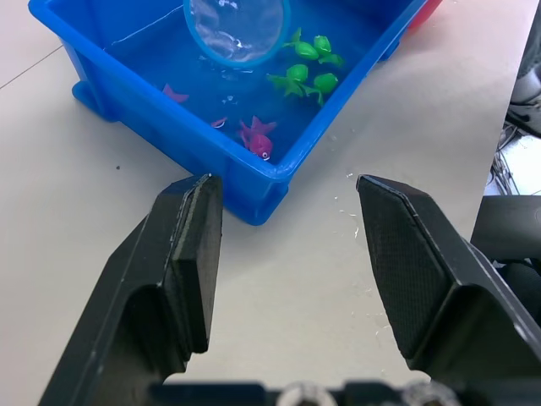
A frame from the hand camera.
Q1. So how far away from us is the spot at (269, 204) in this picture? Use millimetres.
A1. ~223 mm

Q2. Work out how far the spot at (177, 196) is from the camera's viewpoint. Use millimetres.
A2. ~71 mm

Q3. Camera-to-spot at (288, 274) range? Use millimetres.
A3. ~228 mm

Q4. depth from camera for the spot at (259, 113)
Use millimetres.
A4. ~257 mm

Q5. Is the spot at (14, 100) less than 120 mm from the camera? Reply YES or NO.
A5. NO

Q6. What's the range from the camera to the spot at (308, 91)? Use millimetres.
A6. ~268 mm

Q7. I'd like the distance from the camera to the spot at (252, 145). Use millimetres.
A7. ~245 mm

